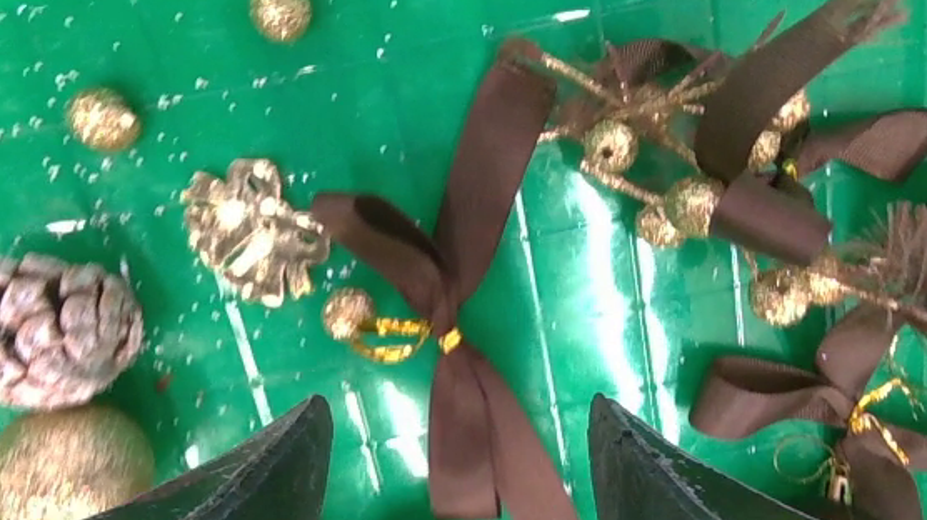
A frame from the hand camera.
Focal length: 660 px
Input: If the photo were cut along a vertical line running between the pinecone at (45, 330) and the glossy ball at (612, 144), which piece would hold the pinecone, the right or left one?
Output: left
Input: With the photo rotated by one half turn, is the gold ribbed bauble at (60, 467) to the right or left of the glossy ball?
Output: right
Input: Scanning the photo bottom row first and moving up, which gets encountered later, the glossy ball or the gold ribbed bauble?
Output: the glossy ball
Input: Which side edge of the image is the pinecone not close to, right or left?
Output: right
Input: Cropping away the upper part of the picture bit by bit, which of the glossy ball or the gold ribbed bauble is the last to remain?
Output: the gold ribbed bauble
